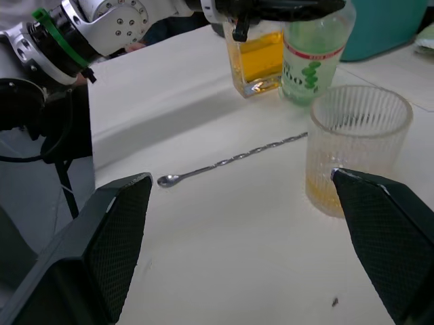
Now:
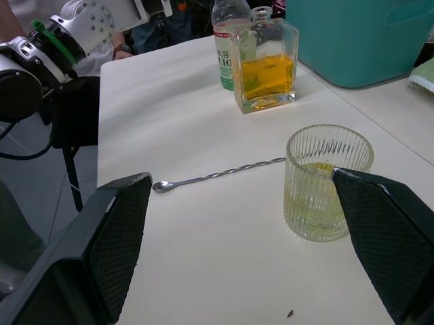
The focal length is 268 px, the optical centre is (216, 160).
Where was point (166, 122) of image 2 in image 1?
[163, 115]
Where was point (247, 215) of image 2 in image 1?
[266, 200]
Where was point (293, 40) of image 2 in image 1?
hidden
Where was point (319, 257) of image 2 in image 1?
hidden
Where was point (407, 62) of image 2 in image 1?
[409, 28]
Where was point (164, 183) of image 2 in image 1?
[169, 177]
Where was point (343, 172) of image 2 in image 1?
on the gripper
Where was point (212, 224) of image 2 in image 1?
[229, 214]
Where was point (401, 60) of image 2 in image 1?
[405, 26]
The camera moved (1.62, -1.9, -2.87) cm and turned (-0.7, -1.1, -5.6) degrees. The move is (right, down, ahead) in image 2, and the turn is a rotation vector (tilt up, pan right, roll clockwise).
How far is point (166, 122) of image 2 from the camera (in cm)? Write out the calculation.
Same point in image 1: (163, 115)
Lens distortion: small
With the camera's turn undone = (163, 115) rotated by (0.7, 1.1, 5.6) degrees = (173, 107)
Parallax in y = 107 - 122 = -15 px
Pixels from centre = 107 - 160 = -53 px
Depth = (focal length * move down - pixels from centre * move ahead) / parallax = (268 * (-1.9) - (-53) * (-2.87)) / (-15) = (-509.2 - 152.11) / (-15) = -661.31 / (-15) = 44.1 cm
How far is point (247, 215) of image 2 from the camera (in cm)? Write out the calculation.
Same point in image 1: (266, 200)
Lens distortion: small
With the camera's turn undone = (266, 200) rotated by (0.7, 1.1, 5.6) degrees = (267, 202)
Parallax in x = 267 - 247 = 20 px
Pixels from centre = 267 - 216 = 51 px
Depth = (focal length * move right - pixels from centre * move ahead) / parallax = (268 * 1.62 - 51 * (-2.87)) / 20 = (434.16 - (-146.37)) / 20 = 580.53 / 20 = 29.0 cm
